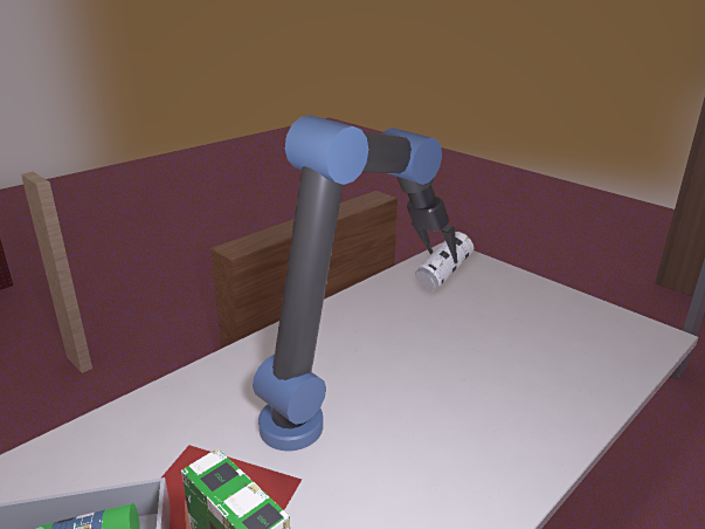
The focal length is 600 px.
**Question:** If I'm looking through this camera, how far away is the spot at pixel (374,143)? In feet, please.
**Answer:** Approximately 3.5 ft.

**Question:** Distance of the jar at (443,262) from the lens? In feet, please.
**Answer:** Approximately 4.5 ft.

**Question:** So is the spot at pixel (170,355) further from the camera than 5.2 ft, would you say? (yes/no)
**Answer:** Yes.

